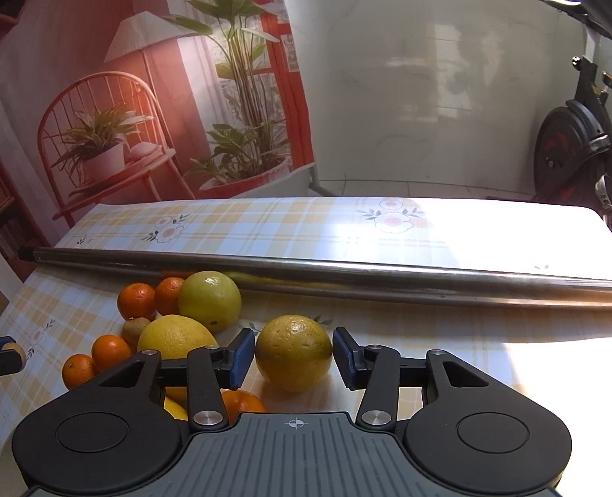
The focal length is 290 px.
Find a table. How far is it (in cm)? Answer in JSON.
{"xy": [230, 221], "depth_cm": 32.6}
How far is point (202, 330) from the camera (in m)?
0.17
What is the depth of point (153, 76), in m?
0.62
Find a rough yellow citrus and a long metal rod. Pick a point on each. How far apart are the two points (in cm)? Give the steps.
Rough yellow citrus: at (293, 353), depth ≈ 13.0 cm
Long metal rod: at (344, 275), depth ≈ 19.7 cm
Gap across the image ≈ 5.0 cm
Depth gap = 19.7 - 13.0 = 6.7 cm
Straight-line distance = √(gap across the image² + depth gap²) = √(5.0² + 6.7²) = 8.4 cm
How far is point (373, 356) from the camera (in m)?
0.10
